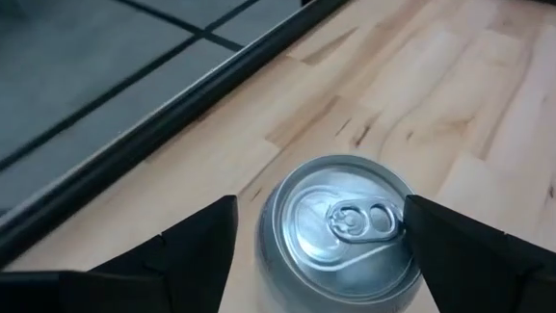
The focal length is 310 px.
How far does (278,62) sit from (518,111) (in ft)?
0.864

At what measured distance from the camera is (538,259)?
60 mm

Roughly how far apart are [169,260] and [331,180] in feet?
0.241

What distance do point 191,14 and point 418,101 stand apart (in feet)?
7.115

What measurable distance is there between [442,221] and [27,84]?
7.389 ft

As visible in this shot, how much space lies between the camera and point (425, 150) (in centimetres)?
27.7

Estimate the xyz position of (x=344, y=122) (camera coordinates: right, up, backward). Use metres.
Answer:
(0.066, 0.033, -0.307)

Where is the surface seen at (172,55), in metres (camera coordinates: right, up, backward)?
(-0.616, 0.596, -1.859)

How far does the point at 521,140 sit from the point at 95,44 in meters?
2.297

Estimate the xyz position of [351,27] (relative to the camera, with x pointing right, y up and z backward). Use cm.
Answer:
(10.0, 17.5, -41.8)

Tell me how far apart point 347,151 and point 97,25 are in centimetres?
242.1

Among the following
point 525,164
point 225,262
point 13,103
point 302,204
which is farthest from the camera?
point 13,103

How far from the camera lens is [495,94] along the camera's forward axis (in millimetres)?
316

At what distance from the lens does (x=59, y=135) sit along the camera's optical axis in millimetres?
1504

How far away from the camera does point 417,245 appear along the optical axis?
0.312ft

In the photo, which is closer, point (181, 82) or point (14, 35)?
point (181, 82)

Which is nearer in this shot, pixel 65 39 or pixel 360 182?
pixel 360 182

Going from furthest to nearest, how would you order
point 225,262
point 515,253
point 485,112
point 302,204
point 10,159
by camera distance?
point 10,159 → point 485,112 → point 302,204 → point 225,262 → point 515,253

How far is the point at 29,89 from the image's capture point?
1748 millimetres

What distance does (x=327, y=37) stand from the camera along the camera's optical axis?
1.332ft

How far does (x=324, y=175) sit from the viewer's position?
4.84 inches

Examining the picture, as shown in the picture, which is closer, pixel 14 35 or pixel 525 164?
pixel 525 164

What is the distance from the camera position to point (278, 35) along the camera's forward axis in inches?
15.33
